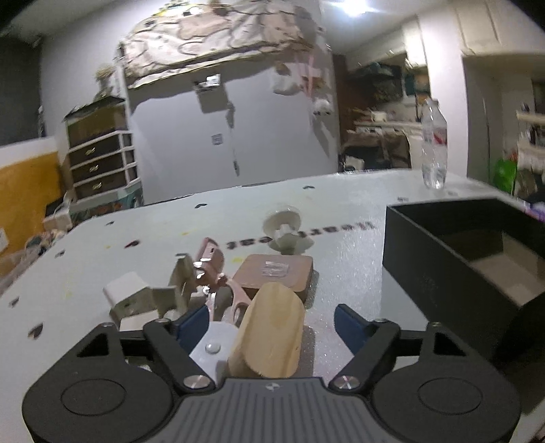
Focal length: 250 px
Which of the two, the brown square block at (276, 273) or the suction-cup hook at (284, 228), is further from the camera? Out of the brown square block at (276, 273) and the suction-cup hook at (284, 228), the one further from the camera is the suction-cup hook.
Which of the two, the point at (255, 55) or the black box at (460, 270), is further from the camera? Out of the point at (255, 55) and the black box at (460, 270), the one further from the camera is the point at (255, 55).
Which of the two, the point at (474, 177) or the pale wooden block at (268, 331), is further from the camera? Out of the point at (474, 177) and the pale wooden block at (268, 331), the one further from the camera is the point at (474, 177).
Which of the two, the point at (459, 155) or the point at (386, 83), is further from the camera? Out of the point at (459, 155) and the point at (386, 83), the one further from the camera is the point at (386, 83).
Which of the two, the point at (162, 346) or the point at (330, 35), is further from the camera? Out of the point at (162, 346) and the point at (330, 35), the one further from the camera is the point at (330, 35).
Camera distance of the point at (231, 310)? In this image, the depth of the point at (231, 310) is roughly 0.211 metres.
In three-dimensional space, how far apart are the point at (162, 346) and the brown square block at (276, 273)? Measured in 3D, the distance from the point at (162, 346) to the brown square block at (276, 273) is 0.177 metres.
